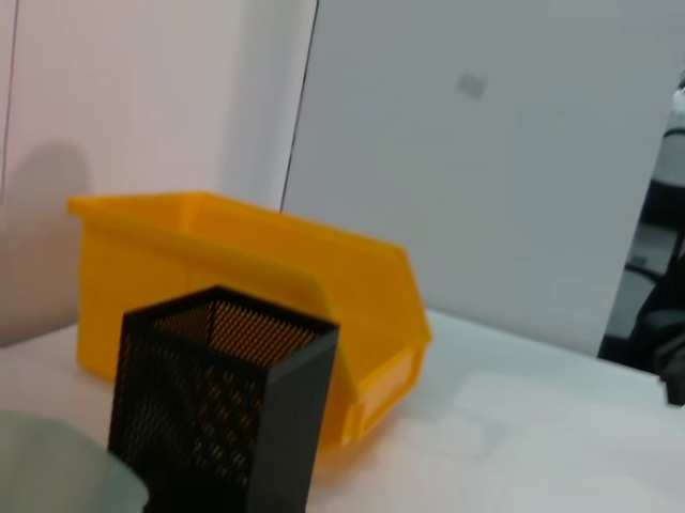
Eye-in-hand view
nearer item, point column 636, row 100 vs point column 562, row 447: Point column 562, row 447
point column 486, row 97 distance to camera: 70.1 centimeters
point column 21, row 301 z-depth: 48.8 centimeters
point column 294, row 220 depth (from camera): 48.4 centimeters
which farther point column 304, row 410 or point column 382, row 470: Point column 382, row 470
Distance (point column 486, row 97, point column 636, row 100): 14.7 centimeters
